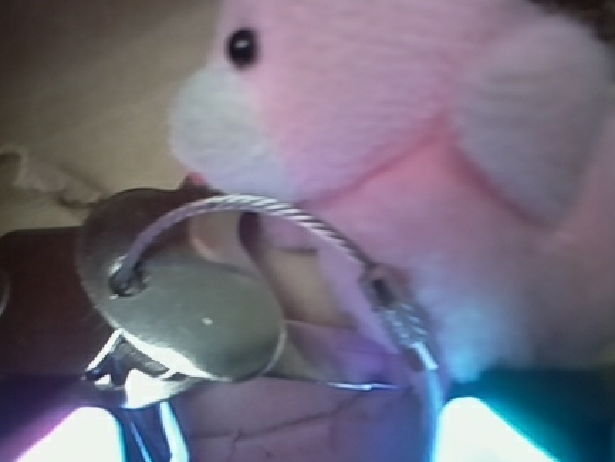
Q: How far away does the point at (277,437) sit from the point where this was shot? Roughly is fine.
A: About 3 inches
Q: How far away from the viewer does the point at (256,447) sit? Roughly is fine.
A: About 3 inches
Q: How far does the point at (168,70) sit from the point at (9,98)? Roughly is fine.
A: About 1 inch
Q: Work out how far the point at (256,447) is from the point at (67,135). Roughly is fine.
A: About 2 inches
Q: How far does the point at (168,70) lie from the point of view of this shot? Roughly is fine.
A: About 3 inches
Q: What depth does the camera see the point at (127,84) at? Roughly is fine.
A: About 3 inches
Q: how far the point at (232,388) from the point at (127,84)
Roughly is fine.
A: About 2 inches
